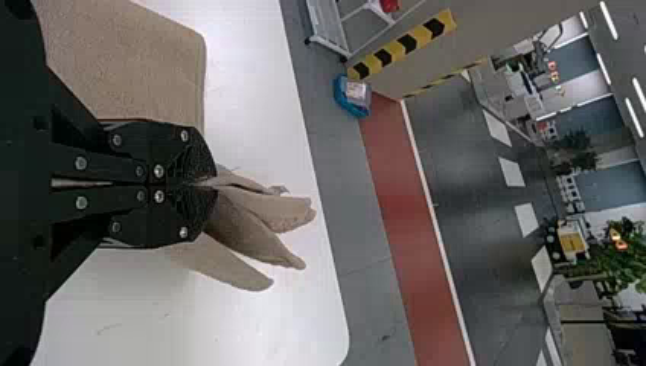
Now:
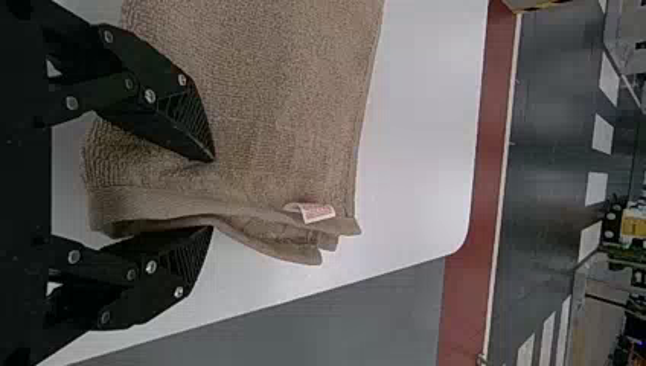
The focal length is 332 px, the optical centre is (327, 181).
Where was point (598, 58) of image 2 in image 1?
[480, 114]
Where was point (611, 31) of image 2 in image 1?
[481, 93]
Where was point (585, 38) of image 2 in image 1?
[463, 103]
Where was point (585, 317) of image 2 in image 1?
[573, 346]
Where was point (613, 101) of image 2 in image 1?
[507, 143]
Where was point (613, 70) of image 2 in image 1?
[496, 120]
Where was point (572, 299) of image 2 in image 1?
[552, 331]
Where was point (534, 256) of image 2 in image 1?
[497, 301]
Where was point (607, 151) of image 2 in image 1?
[521, 184]
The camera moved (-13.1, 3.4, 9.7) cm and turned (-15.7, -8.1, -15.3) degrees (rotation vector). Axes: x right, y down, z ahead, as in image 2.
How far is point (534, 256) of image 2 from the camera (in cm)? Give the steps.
Same point in image 1: (497, 301)
Lens distortion: small
With the camera's turn undone = (497, 301) rotated by (15.7, 8.1, 15.3) degrees = (517, 257)
Disparity in x = 517 - 534 = -17 px
Pixels from centre = 517 - 327 = 190 px
Depth = (focal length · move right - pixels from centre · move ahead) / disparity = (332 · (-13.1) - 190 · 9.7) / (-17) = (-4349.2 - 1843) / (-17) = -6192.2 / (-17) = 364.2 cm
